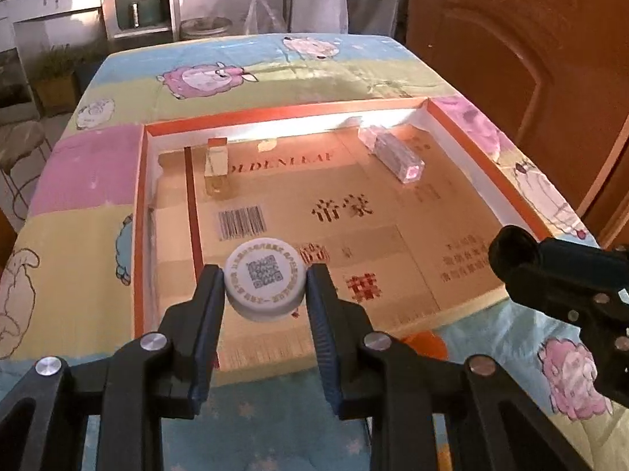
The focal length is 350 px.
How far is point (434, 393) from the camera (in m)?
0.063
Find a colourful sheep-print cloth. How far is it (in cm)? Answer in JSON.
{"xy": [213, 81], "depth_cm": 44.8}
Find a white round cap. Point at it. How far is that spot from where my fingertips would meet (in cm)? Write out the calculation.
Where the fingertips would meet: pixel (266, 275), depth ≈ 13.1 cm
White round cap: pixel (265, 279), depth ≈ 11.8 cm
Forward = object depth - fingertip depth = 11.8 - 13.1 = -1.3 cm
Right of the fingertips ≈ 0.0 cm
Down from the fingertips ≈ -0.2 cm
Straight-line distance = sqrt(forward^2 + right^2 + down^2) = sqrt((-1.3)^2 + 0.0^2 + (-0.2)^2) = 1.3 cm
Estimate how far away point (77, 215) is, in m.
0.264
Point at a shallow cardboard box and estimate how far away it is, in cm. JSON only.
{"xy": [472, 150], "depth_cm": 29.6}
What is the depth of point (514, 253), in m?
0.134
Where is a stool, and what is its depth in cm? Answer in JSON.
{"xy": [15, 144], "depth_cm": 101.2}
